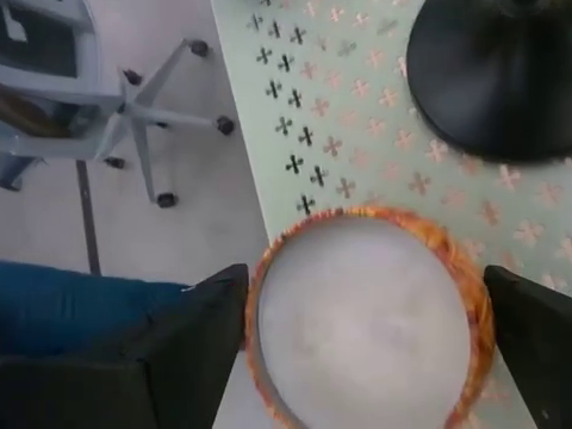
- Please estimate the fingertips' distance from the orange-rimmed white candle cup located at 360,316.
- Approx. 2.8 cm
